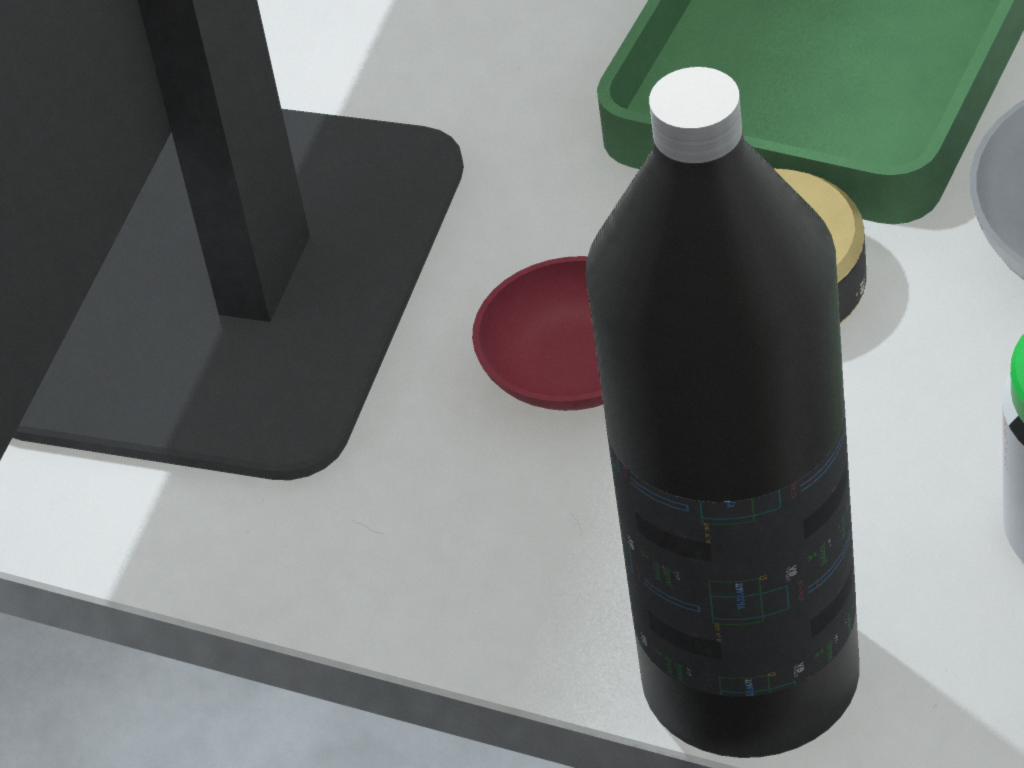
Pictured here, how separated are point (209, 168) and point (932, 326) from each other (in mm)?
322

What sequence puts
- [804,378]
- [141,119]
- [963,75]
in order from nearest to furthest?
[804,378] → [141,119] → [963,75]

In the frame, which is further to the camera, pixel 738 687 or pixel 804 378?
pixel 738 687

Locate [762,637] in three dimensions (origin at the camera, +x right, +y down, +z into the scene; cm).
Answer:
(9.4, 9.5, 122.9)

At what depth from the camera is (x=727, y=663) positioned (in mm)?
1241

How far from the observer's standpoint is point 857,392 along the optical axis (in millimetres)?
1409

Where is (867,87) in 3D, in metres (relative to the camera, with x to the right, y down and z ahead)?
(0.167, -0.139, 1.535)

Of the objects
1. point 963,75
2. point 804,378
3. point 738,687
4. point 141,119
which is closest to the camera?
point 804,378

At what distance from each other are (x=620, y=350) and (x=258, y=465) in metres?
0.312

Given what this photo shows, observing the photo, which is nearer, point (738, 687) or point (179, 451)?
point (738, 687)

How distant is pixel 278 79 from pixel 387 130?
0.079 meters

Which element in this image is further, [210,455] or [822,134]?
[822,134]

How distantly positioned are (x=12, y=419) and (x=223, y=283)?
0.196 metres

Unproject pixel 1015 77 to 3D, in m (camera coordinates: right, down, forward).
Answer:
(0.236, -0.144, 1.532)

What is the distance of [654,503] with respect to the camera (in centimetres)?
118.7

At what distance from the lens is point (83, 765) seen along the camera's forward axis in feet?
7.532

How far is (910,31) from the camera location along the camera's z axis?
61.33 inches

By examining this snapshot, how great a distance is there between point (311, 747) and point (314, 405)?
89.3 cm

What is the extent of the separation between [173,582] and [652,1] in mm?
379

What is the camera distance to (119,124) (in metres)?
1.339

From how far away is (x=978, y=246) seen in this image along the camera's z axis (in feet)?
4.790

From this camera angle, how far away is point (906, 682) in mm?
1301

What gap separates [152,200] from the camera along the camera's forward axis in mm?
1527
